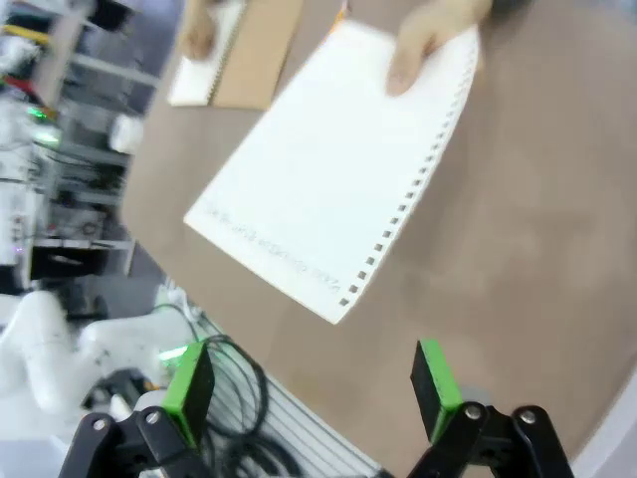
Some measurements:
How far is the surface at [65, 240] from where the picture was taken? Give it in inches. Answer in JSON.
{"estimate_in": 87.1}
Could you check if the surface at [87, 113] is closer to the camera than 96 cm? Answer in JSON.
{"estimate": false}
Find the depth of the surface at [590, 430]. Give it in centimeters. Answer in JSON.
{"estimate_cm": 24.1}
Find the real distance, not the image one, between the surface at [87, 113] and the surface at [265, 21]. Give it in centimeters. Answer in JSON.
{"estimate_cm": 213.5}
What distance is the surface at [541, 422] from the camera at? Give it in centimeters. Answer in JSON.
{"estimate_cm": 8.1}
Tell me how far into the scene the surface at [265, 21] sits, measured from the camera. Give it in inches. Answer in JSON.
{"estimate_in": 19.5}
